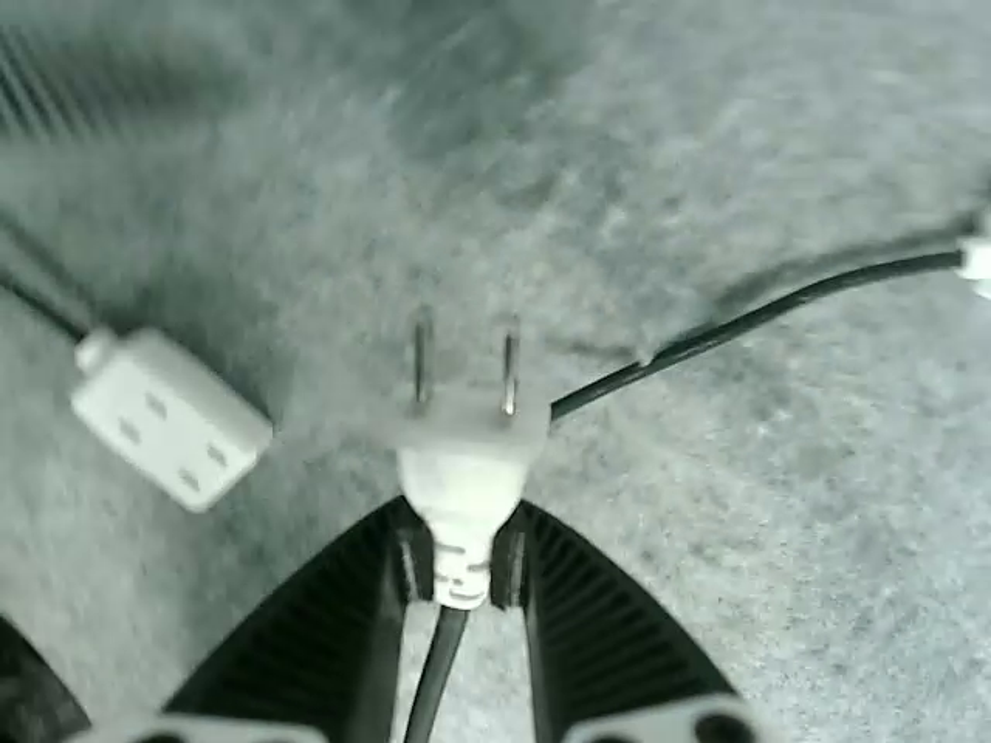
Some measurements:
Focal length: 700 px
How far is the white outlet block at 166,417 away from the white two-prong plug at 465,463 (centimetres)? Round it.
The straight-line distance between the white outlet block at 166,417 and the white two-prong plug at 465,463 is 13 cm.
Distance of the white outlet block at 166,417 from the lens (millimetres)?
The camera sees the white outlet block at 166,417 at a depth of 199 mm.
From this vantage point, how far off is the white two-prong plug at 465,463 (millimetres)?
The camera is separated from the white two-prong plug at 465,463 by 105 mm.
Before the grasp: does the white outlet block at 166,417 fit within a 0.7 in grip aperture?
nope
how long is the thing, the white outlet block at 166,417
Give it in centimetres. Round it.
End to end, the white outlet block at 166,417 spans about 6 cm.
